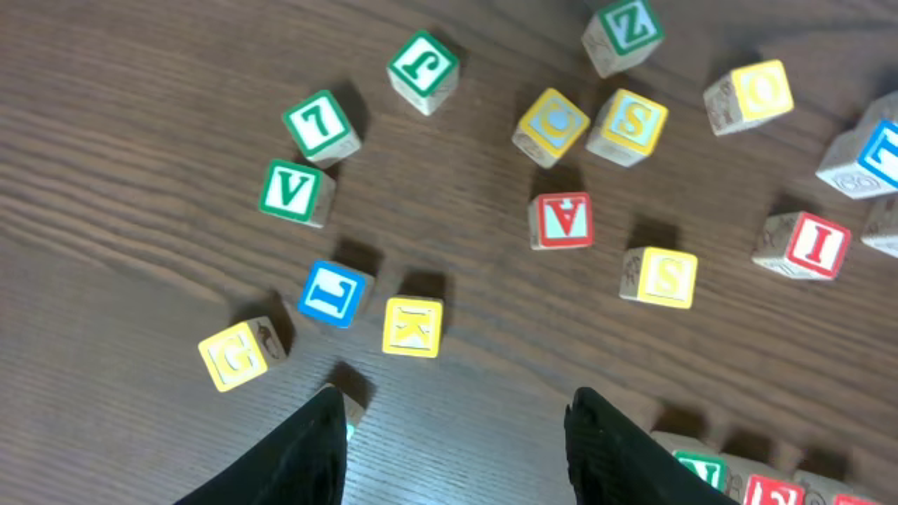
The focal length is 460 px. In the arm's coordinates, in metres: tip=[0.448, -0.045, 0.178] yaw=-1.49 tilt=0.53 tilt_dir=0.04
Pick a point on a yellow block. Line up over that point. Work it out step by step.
Yellow block: at (413, 324)
Spot straight below the gripper: (444, 334)
Error right in the image ≈ -0.017 m
Error up in the image ≈ 0.005 m
Image right, in the arm's axes = (cos(yaw), sin(yaw)) = (cos(-1.49), sin(-1.49)) = (0.081, -0.997)
Image up, in the arm's axes = (-sin(yaw), cos(yaw)) = (0.997, 0.081)
Move = error right × image right + error up × image up = -0.017 × (0.081, -0.997) + 0.005 × (0.997, 0.081) = (0.004, 0.017) m
Target = tip + move = (0.448, -0.045) + (0.004, 0.017) = (0.452, -0.028) m
Length of the move = √(0.004² + 0.017²) = 0.017 m
Already lined up (within 0.02 m)? 0.017 < 0.02, so yes
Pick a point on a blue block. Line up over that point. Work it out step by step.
Blue block: at (334, 285)
Spot straight below the gripper: (444, 334)
Error right in the image ≈ -0.060 m
Error up in the image ≈ 0.026 m
Image right, in the arm's axes = (cos(yaw), sin(yaw)) = (cos(-1.49), sin(-1.49)) = (0.081, -0.997)
Image up, in the arm's axes = (-sin(yaw), cos(yaw)) = (0.997, 0.081)
Move = error right × image right + error up × image up = -0.060 × (0.081, -0.997) + 0.026 × (0.997, 0.081) = (0.021, 0.062) m
Target = tip + move = (0.448, -0.045) + (0.021, 0.062) = (0.469, 0.017) m
Length of the move = √(0.021² + 0.062²) = 0.065 m
Already lined up (within 0.02 m)? 0.065 ≥ 0.02, so no
